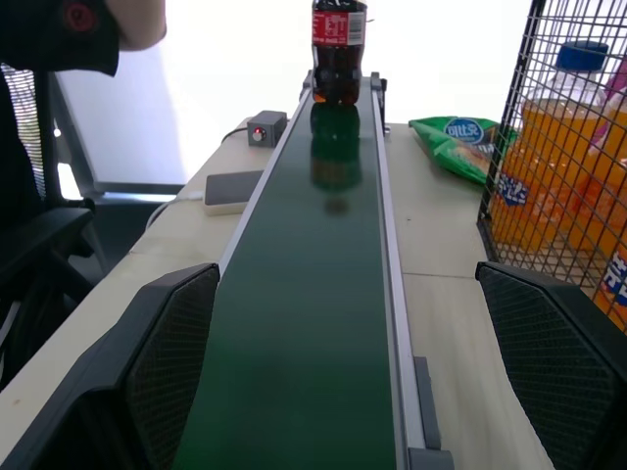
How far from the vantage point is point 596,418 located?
6.1cm

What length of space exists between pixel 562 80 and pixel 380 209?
15.1 centimetres

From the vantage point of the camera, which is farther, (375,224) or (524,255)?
(524,255)

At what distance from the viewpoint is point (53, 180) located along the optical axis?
0.77m

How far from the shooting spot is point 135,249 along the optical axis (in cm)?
36.3

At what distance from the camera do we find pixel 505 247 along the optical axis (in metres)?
0.33

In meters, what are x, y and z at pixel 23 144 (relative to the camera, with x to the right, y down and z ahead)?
(-0.508, -0.165, 0.680)

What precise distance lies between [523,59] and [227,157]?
0.37 metres

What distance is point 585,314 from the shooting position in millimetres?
69

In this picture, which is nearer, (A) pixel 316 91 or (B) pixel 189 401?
(B) pixel 189 401

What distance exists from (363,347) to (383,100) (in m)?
0.48

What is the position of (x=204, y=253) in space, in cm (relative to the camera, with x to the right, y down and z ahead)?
(-9.8, 1.5, 35.6)

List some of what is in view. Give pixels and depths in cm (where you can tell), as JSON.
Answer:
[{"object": "conveyor", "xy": [313, 295]}, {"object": "cola bottle", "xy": [339, 55], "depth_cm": 43.3}]

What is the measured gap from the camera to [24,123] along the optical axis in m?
0.74

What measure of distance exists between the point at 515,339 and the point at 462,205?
35.9 centimetres

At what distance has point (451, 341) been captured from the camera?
0.836 feet

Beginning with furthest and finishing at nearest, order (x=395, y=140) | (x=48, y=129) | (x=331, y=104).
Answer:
(x=48, y=129) > (x=395, y=140) > (x=331, y=104)

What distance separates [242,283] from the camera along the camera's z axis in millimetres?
191
